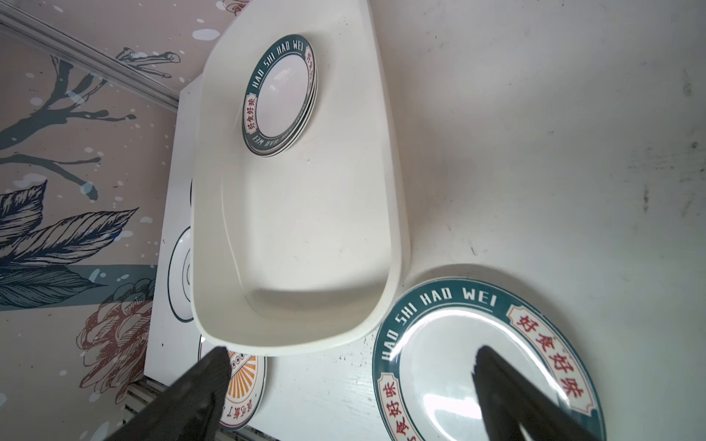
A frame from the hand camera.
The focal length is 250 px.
Operator: Quick one: fingertip distance to the green-rimmed plate @ (452, 316)? Roughly is fine.
Robot: about 180 mm
